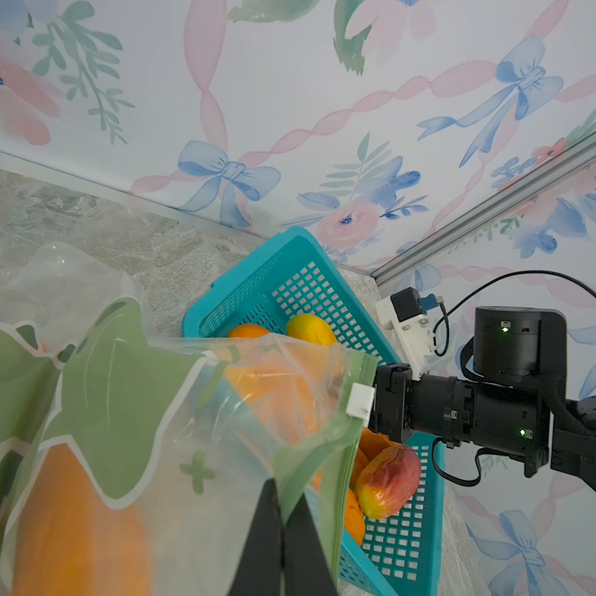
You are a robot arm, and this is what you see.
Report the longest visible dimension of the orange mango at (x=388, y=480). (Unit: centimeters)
9.4 centimeters.

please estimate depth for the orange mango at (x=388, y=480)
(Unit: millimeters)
369 millimeters.

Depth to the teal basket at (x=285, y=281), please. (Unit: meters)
0.490 meters.

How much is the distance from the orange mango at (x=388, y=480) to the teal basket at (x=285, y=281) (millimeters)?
269 millimeters.

